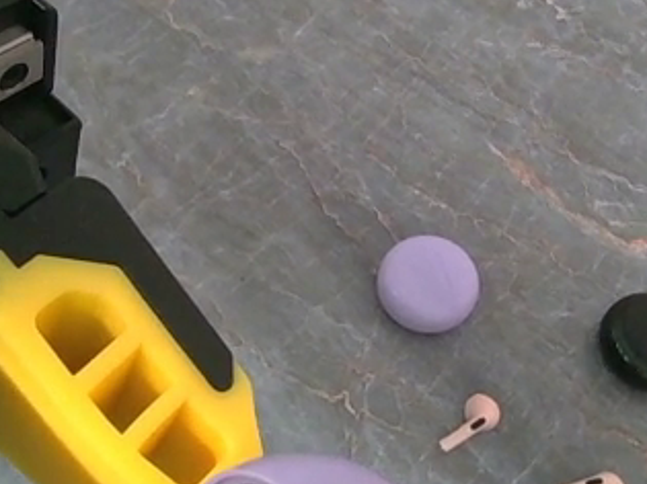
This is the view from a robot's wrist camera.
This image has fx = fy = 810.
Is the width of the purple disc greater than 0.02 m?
Yes.
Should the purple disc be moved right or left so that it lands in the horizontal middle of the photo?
Left.
